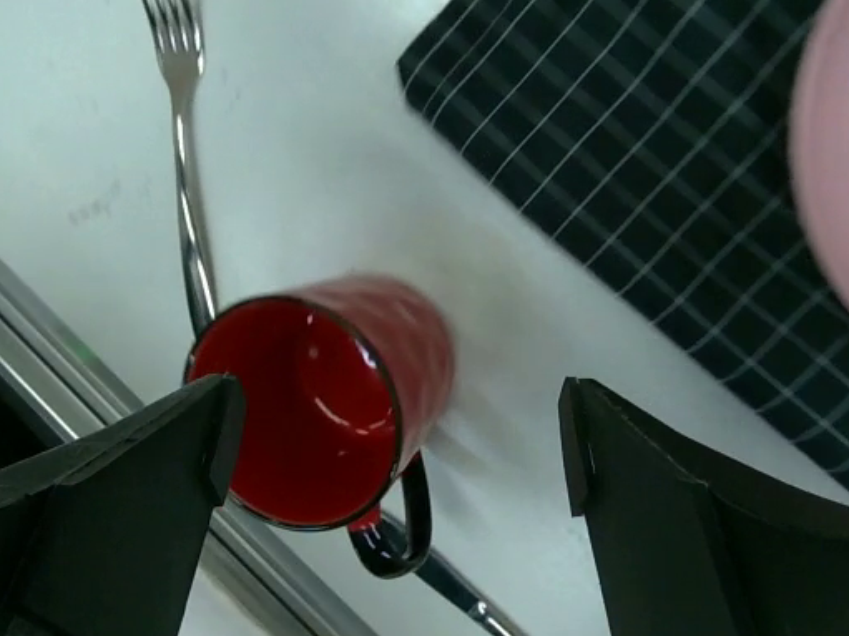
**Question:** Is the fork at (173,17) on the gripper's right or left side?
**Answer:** Left for the fork at (173,17).

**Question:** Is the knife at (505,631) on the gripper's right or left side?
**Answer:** Right for the knife at (505,631).

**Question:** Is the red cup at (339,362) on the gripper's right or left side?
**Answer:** Left for the red cup at (339,362).

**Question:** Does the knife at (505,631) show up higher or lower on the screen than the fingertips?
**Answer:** In the shot, the knife at (505,631) appears lower than the fingertips.

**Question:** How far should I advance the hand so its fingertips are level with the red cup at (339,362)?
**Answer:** Roughly 3.9 in ahead of the tips.

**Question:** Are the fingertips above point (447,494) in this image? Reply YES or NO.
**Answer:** YES.

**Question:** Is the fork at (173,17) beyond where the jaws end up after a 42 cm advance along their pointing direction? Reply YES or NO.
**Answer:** NO.

